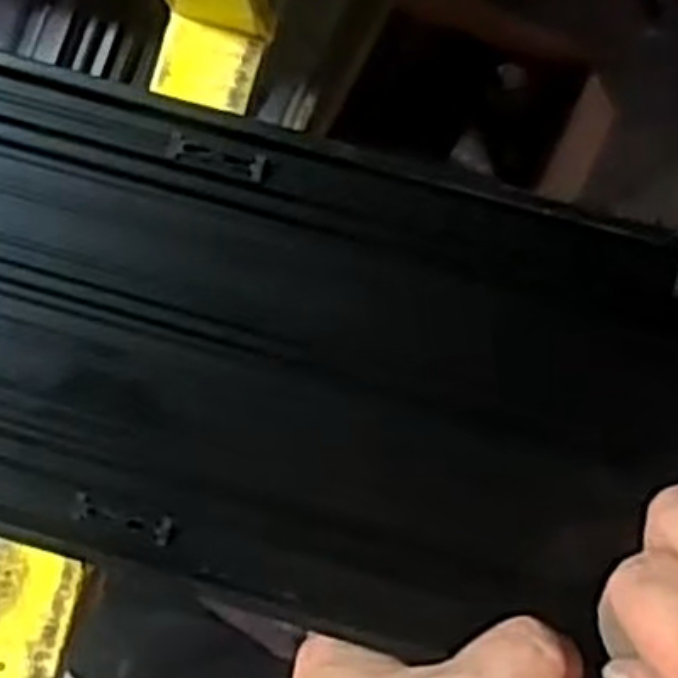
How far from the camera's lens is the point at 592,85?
107.7cm

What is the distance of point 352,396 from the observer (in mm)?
386

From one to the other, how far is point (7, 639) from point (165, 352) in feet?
0.387

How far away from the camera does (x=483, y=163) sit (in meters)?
1.150

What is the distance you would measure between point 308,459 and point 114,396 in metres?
0.068

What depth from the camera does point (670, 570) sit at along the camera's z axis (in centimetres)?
33.1

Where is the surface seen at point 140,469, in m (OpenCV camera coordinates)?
(-0.065, 0.042, 0.372)

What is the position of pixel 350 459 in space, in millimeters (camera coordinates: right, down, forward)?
(3, 39, 386)

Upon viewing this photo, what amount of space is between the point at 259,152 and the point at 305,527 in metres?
0.125

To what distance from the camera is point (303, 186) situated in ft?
1.221

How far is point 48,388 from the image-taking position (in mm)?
374

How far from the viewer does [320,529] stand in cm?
38.4

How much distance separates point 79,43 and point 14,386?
46.9cm

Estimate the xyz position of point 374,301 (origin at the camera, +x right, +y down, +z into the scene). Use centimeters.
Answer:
(1.1, -1.3, 38.3)

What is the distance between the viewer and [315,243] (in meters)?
0.379

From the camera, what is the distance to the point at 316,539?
384 mm
